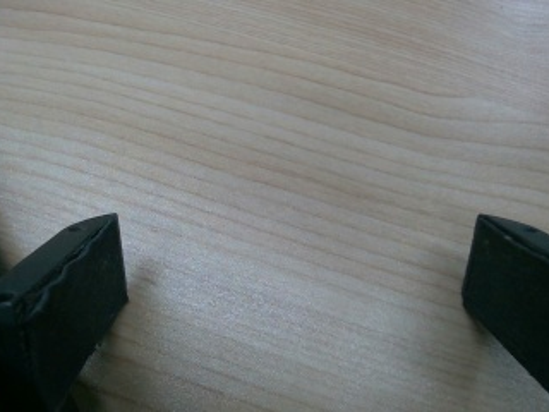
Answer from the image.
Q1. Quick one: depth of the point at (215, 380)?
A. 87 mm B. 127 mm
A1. A

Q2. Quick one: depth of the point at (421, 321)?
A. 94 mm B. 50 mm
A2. A

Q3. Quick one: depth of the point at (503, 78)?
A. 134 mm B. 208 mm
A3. A

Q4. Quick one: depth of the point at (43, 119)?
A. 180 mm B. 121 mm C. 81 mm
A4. B

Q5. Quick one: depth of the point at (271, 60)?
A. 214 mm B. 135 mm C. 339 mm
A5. B

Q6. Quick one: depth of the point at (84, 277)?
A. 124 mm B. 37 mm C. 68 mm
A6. C

